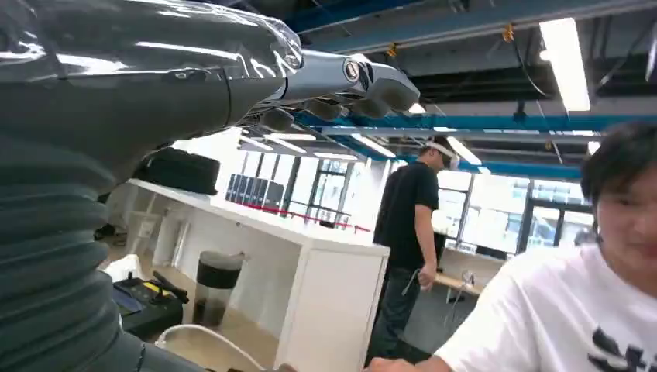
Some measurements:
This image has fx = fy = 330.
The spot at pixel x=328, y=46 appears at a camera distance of 3.27 m.
